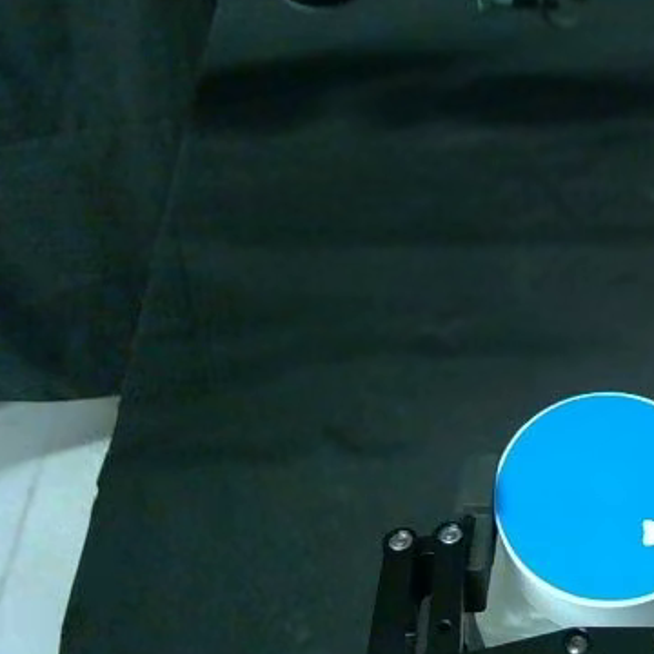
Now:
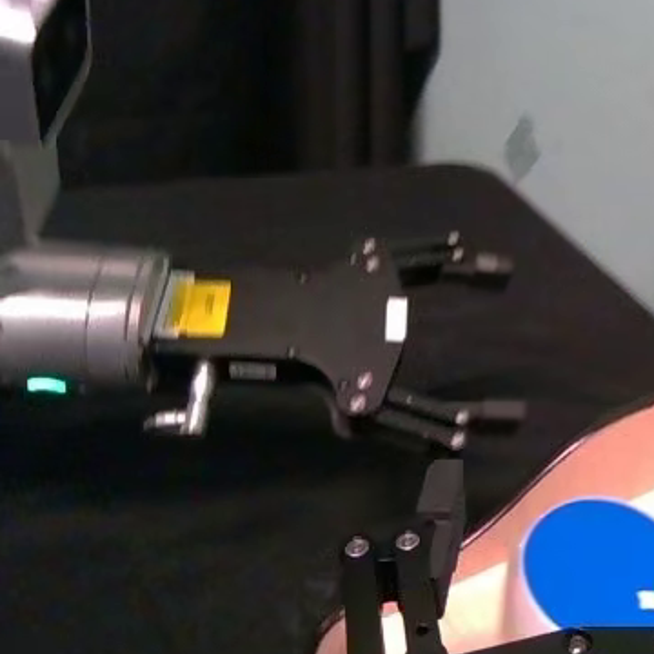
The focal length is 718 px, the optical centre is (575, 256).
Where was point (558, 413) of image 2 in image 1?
out of view
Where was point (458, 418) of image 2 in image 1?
out of view
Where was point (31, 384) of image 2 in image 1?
out of view
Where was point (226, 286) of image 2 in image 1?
out of view
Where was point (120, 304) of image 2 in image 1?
out of view
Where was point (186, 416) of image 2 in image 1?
out of view
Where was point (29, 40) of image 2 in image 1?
out of view
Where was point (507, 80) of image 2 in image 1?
out of view
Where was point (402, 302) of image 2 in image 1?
out of view
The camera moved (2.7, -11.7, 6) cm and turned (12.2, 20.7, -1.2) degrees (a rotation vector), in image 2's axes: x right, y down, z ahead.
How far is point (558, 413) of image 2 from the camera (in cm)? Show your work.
In image 1: out of view, so can't triangulate
Depth ~ 48.3 cm
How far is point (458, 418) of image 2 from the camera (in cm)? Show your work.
In image 1: out of view, so can't triangulate
Depth ~ 29.2 cm
